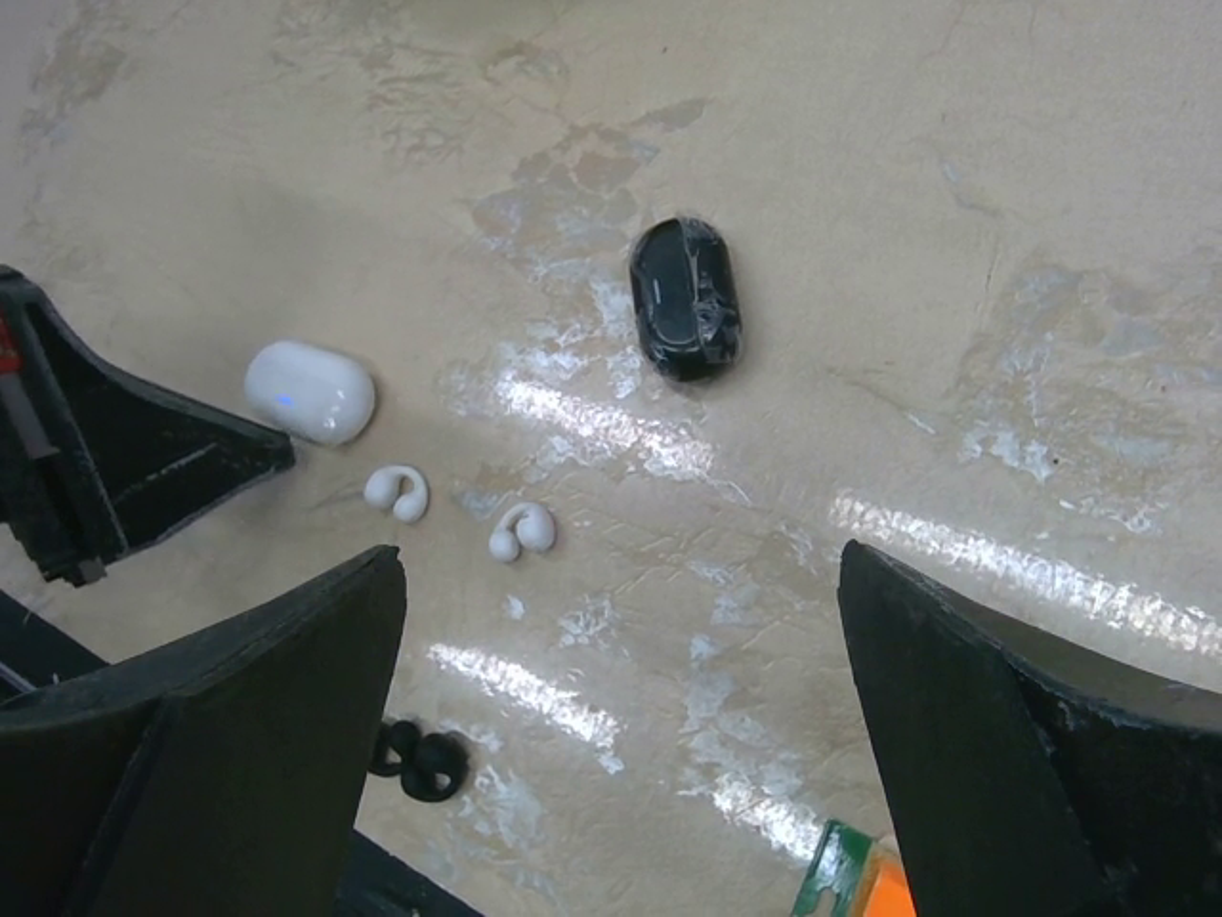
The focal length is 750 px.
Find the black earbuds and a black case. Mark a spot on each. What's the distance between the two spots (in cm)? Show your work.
Black earbuds: pixel (421, 755), depth ≈ 28.9 cm
Black case: pixel (688, 297), depth ≈ 27.7 cm
Offset in the image plane ≈ 20.2 cm
Depth offset = 28.9 - 27.7 = 1.2 cm
Straight-line distance = √(offset in the image plane² + depth offset²) = √(20.2² + 1.2²) = 20.2 cm
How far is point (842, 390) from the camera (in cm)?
27.7
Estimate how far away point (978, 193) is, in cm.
27.6
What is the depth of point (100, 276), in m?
0.426
